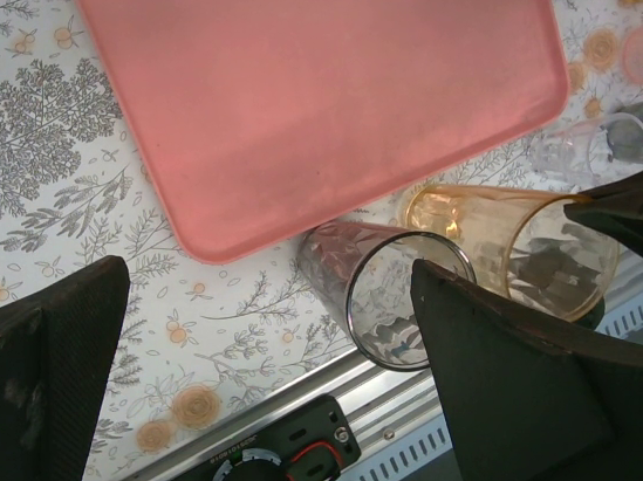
Q1. Report the distance the salmon-pink plastic tray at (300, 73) lies ahead of the fingertips along the gripper's heading.
A: 0.45 m
B: 0.24 m
A1. B

Q2. The salmon-pink plastic tray - right of the hand or not?
A: No
B: Yes
A2. B

